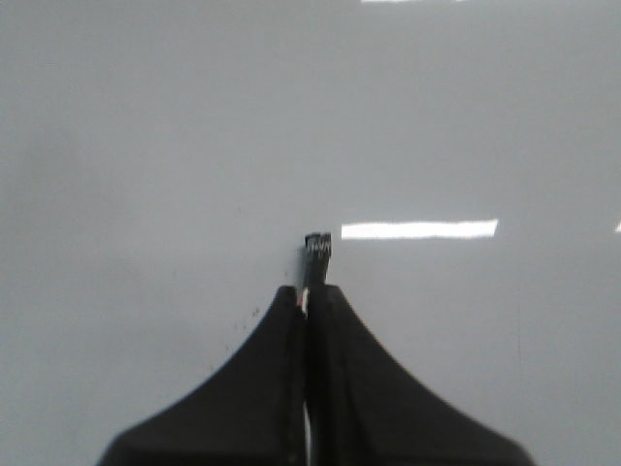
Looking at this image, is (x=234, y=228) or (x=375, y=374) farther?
(x=234, y=228)

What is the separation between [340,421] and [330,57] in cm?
38.5

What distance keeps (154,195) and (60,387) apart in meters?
0.177

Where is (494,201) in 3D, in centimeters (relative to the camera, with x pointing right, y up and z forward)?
(15.7, 0.9, 40.9)

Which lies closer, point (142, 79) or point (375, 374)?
point (375, 374)

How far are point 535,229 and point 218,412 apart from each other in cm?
39.8

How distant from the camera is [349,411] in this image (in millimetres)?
71

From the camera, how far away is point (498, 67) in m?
0.417

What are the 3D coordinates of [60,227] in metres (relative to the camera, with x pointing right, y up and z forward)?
(-0.214, -0.014, 0.408)

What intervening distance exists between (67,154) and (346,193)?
24.3 centimetres

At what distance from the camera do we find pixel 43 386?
39.9cm

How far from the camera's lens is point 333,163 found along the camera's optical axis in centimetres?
41.1

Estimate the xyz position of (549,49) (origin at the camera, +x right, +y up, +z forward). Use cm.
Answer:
(20.7, 14.0, 41.8)

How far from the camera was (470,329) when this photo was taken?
40.2cm

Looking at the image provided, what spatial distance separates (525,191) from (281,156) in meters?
0.211

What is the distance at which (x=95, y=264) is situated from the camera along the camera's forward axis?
15.98 inches

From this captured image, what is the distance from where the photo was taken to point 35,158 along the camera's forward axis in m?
0.413

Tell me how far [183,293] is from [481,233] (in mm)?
258

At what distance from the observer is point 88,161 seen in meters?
0.412

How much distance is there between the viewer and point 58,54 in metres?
0.420
